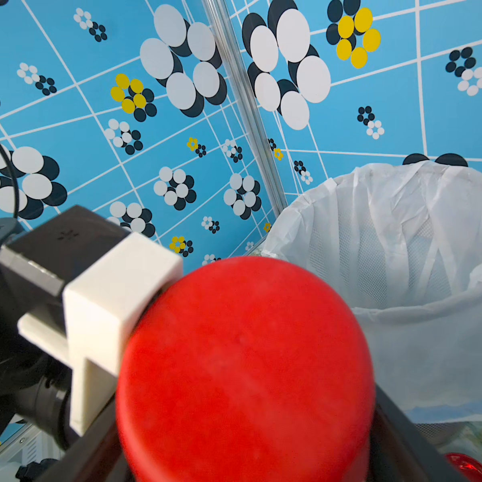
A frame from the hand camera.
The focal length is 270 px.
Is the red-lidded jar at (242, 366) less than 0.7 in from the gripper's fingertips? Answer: Nope.
